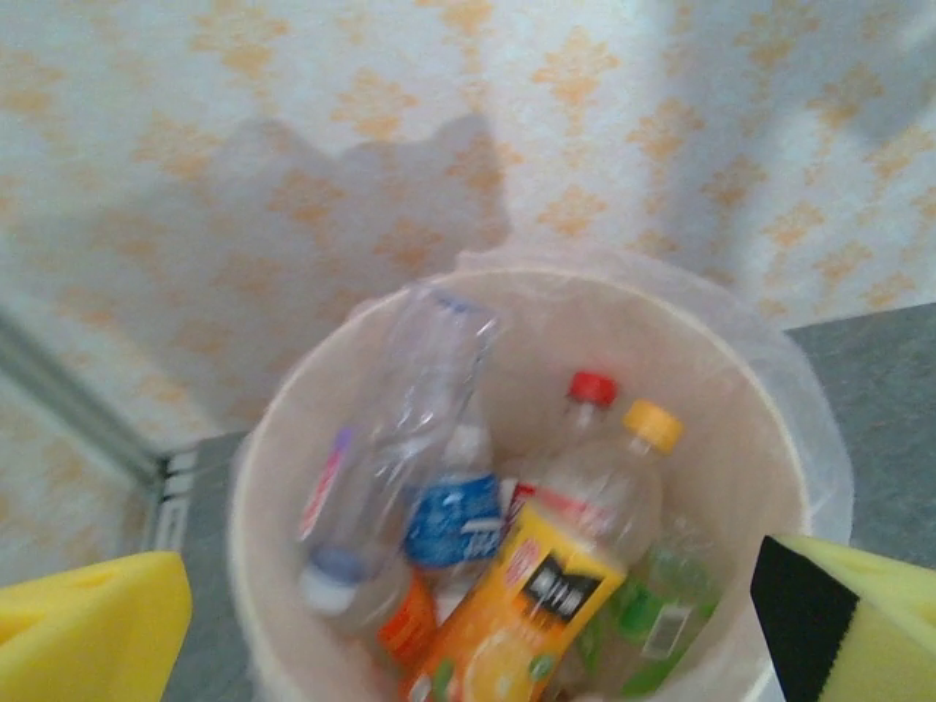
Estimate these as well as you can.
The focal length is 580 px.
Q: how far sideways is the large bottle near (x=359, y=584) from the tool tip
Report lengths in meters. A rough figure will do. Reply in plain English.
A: To line the gripper up with the large bottle near (x=359, y=584), it needs to move 0.06 m to the left.
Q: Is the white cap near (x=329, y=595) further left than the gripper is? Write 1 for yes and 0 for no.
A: 1
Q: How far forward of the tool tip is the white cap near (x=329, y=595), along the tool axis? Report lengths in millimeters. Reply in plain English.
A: Looking down the gripper's axis, the fingertips are behind the white cap near (x=329, y=595) by 142 mm.
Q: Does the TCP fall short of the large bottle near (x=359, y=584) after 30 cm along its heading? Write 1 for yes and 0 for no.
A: 0
